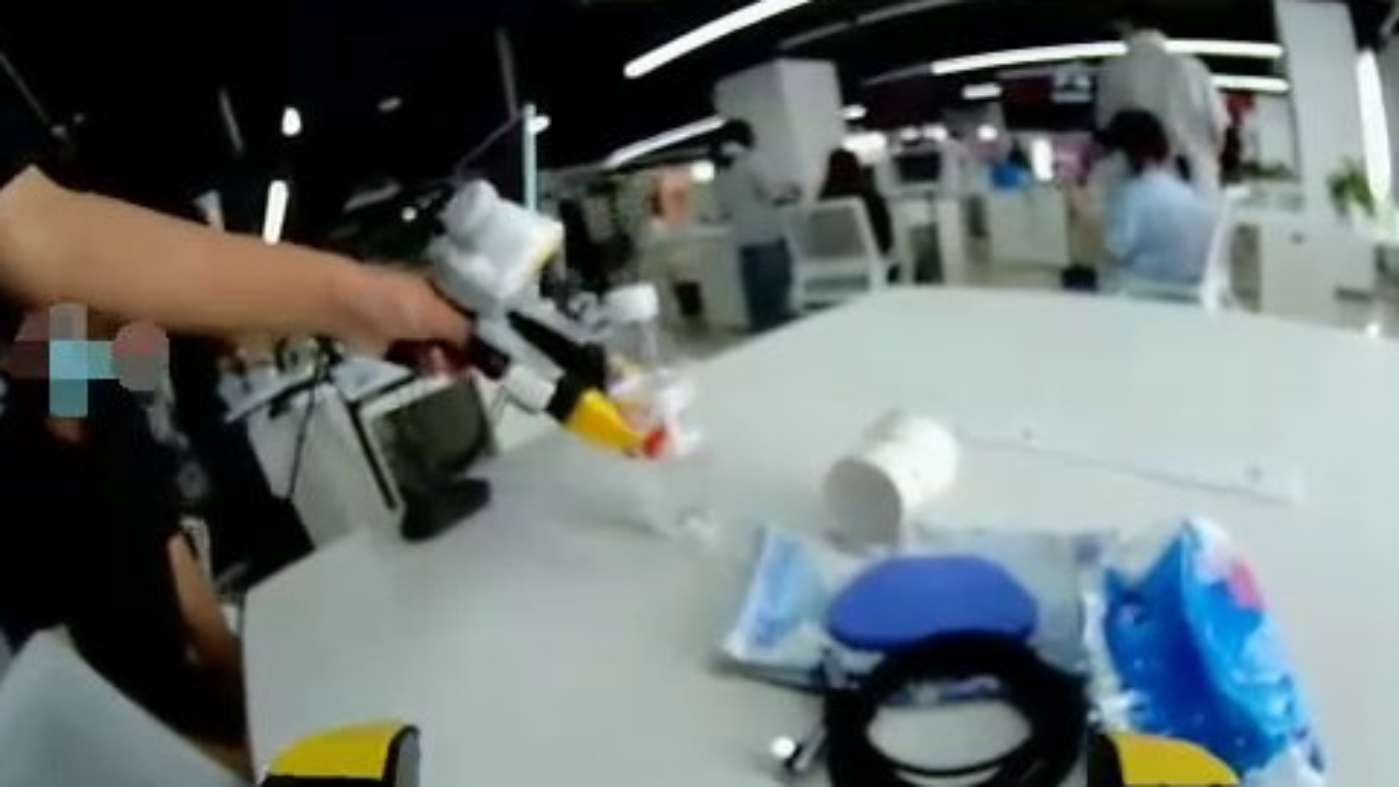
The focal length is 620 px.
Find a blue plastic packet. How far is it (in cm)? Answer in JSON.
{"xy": [1196, 666], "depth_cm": 18.5}
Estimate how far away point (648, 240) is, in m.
4.814
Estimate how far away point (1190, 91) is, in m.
1.573
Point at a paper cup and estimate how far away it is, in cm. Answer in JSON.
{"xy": [904, 461], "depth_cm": 34.8}
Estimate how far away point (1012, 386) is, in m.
0.586
